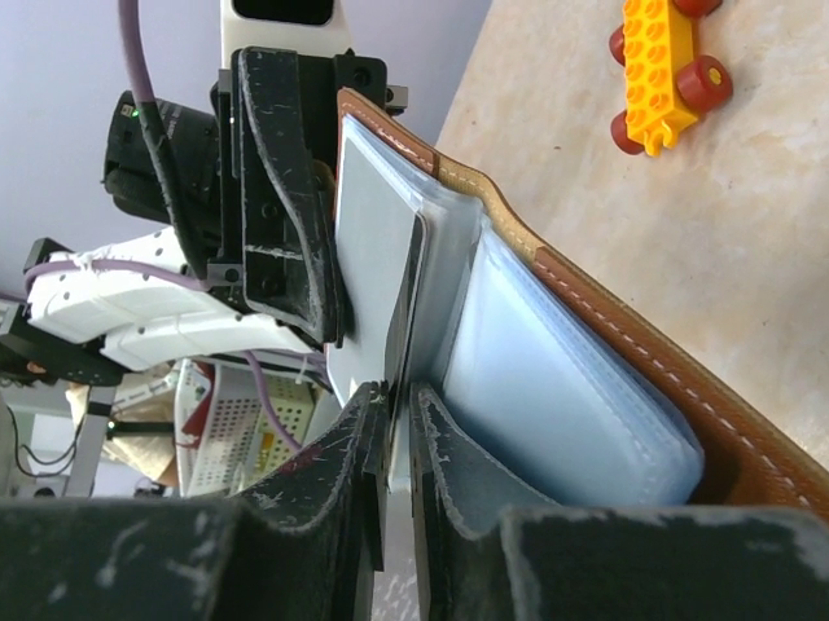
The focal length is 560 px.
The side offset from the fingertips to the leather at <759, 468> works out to 4.7 cm to the right.
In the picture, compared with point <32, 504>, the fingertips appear higher.
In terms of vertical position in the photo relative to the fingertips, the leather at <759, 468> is further down.
